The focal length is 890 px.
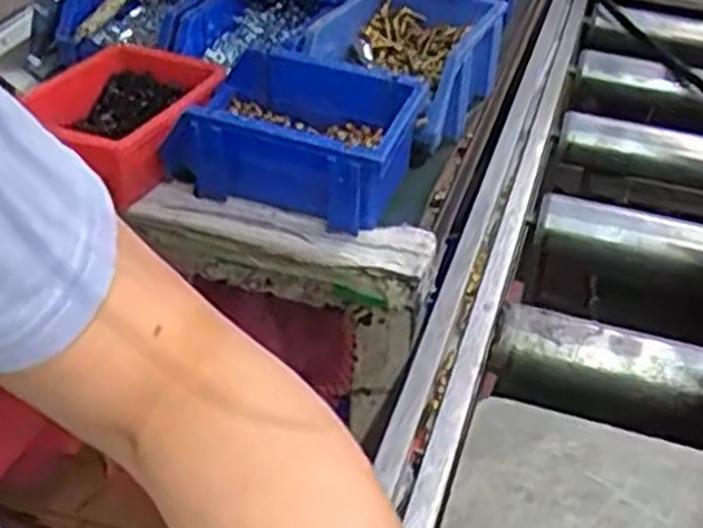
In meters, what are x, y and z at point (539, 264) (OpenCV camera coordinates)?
(0.157, 0.001, 0.735)

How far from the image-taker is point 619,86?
2.991 ft

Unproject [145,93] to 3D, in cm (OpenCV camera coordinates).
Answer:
(-15.6, -13.0, 67.8)

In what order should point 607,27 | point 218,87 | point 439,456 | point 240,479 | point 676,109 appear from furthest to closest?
1. point 607,27
2. point 676,109
3. point 218,87
4. point 439,456
5. point 240,479

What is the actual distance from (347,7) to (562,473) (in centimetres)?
44.5

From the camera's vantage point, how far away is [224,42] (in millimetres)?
739

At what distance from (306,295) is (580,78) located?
500 mm

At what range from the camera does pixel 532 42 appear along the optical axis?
89.4 centimetres

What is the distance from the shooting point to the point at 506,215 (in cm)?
66.9

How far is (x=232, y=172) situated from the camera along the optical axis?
629mm

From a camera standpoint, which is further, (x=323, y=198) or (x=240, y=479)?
(x=323, y=198)

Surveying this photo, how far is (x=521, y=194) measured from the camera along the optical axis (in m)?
0.680

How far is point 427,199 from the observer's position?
0.624 meters

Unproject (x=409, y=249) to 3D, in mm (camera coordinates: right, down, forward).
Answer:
(38, -10, 578)

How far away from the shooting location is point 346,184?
56.2cm

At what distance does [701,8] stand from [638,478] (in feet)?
2.329

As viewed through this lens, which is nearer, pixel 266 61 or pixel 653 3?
pixel 266 61

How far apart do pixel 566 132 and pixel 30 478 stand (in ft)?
1.986

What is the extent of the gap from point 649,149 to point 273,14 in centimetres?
36.2

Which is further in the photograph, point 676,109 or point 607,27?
point 607,27

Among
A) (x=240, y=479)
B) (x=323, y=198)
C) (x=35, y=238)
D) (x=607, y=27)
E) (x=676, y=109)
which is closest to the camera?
(x=35, y=238)

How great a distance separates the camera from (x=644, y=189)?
872 millimetres

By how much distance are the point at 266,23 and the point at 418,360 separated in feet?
1.190
